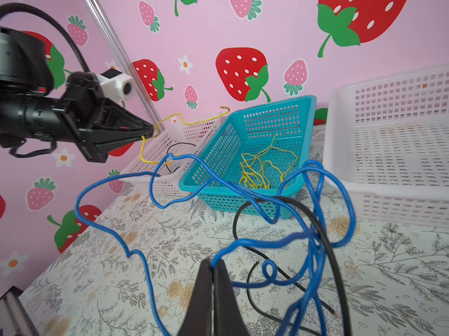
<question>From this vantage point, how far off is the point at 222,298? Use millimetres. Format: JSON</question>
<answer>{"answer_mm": 69}</answer>
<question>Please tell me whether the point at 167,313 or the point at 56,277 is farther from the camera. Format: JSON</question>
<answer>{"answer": "point at 56,277"}</answer>
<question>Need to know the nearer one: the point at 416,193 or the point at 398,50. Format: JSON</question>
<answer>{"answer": "point at 416,193"}</answer>
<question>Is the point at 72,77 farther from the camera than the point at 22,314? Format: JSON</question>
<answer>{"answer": false}</answer>
